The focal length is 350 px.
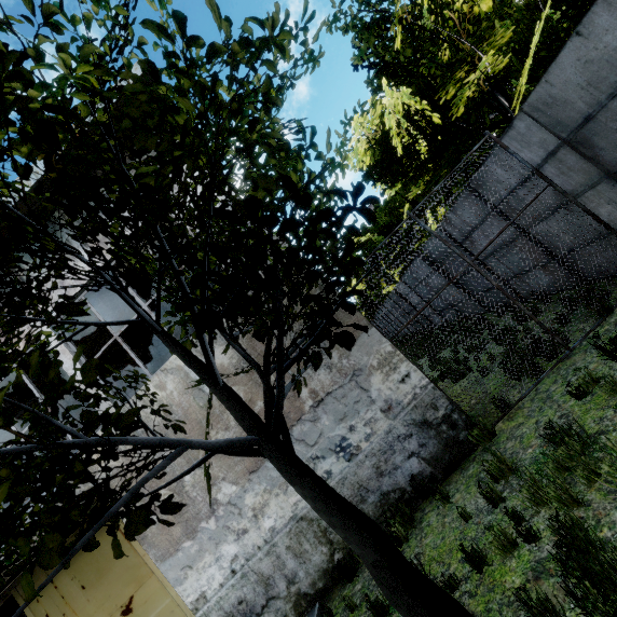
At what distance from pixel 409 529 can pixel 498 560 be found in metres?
2.21

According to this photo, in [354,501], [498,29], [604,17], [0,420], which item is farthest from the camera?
[498,29]

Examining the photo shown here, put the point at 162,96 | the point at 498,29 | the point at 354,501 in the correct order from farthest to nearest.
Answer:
the point at 498,29 > the point at 354,501 > the point at 162,96

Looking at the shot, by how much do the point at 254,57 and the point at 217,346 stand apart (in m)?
5.38

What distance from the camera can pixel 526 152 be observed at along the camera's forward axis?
22.5ft

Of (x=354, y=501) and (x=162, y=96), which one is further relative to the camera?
(x=354, y=501)

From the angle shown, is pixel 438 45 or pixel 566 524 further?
pixel 438 45

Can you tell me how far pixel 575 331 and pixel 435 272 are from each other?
8.63 m

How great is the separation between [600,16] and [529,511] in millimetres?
6021

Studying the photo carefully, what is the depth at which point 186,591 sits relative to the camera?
654 centimetres

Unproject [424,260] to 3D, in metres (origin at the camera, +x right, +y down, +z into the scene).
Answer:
(4.81, -1.97, 14.61)

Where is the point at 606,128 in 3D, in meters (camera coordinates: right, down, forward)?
(4.40, -2.65, 5.32)

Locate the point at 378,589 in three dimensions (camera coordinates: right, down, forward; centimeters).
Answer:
(106, 432, 520)

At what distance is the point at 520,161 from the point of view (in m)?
7.03

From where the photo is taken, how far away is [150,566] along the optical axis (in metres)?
6.65

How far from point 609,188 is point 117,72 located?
7.52 metres

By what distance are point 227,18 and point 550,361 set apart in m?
7.45

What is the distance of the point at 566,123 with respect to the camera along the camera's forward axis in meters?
5.69

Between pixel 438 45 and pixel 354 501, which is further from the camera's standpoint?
pixel 438 45

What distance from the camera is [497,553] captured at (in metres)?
3.89

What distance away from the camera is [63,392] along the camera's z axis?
2.50m

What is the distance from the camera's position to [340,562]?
630cm

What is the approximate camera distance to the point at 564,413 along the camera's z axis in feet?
17.0
